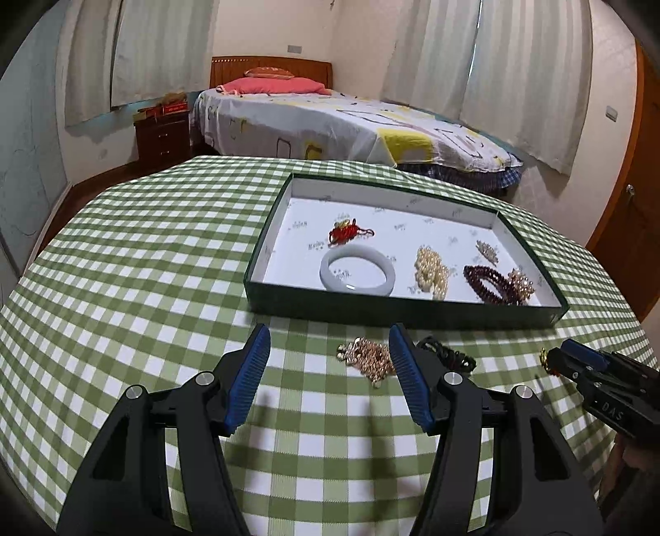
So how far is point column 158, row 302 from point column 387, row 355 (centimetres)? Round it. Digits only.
19
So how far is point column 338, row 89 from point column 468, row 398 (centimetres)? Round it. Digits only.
299
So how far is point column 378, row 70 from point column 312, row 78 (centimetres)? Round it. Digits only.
75
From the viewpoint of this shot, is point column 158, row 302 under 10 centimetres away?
no
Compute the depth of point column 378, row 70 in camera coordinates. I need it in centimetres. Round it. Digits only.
184
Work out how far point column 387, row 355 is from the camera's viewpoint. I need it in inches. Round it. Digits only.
7
